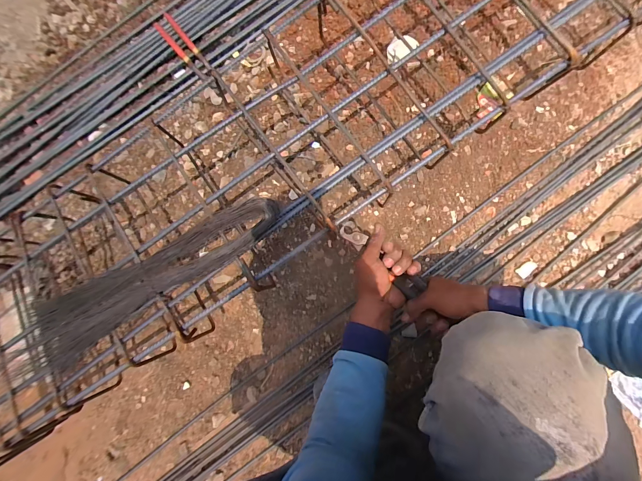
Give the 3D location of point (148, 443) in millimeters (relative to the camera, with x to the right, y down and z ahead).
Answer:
(-375, 440, 665)

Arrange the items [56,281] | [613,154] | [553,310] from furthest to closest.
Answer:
[56,281]
[613,154]
[553,310]

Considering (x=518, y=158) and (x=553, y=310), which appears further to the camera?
(x=518, y=158)

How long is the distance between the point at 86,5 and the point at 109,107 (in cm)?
33.9

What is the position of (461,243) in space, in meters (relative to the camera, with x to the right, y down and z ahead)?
(0.293, 0.006, 0.640)

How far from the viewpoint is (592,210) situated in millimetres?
625

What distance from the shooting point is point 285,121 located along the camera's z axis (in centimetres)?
68.8

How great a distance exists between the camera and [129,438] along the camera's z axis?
26.28 inches

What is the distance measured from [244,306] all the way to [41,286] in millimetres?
477

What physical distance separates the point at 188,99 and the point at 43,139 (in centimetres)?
38.9

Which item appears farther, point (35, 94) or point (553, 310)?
point (35, 94)

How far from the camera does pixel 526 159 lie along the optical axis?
0.646 m

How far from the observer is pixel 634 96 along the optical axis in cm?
63.8

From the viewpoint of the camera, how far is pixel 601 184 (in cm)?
62.8

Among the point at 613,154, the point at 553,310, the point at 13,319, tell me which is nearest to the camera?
the point at 553,310

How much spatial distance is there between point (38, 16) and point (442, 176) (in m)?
1.151

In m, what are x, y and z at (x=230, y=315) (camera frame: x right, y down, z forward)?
(-0.199, 0.164, 0.672)

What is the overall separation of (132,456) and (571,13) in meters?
1.170

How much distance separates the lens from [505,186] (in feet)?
2.112

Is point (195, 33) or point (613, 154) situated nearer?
point (613, 154)

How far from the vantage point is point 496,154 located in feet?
2.137

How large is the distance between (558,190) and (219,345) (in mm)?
788

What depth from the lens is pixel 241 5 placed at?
0.758 metres
